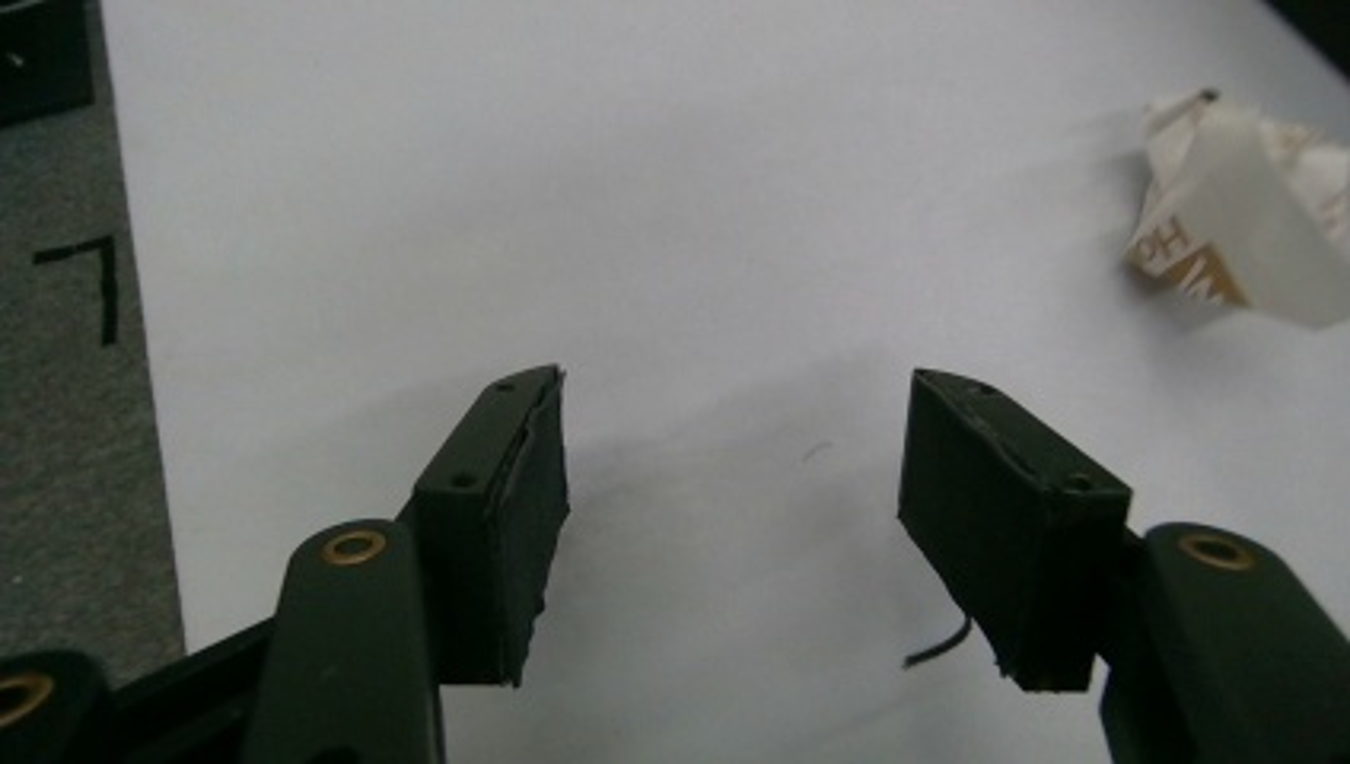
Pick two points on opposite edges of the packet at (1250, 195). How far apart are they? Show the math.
Physical size ≈ 2.9 cm
Endpoints: (1234, 302), (1263, 117)
Apparent size = sqrt((1263 - 1234)^2 + (302 - 117)^2) = 187 px
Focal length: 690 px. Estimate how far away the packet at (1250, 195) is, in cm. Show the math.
Depth = focal length * physical size / apparent size = 690 * 2.9 / 187 = 10.7 cm
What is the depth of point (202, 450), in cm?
12.3
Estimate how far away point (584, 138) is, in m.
0.146
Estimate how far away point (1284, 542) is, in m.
0.118
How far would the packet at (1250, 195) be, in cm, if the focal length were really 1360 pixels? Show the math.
Depth = focal length * physical size / apparent size = 1360 * 2.9 / 187 = 21.1 cm
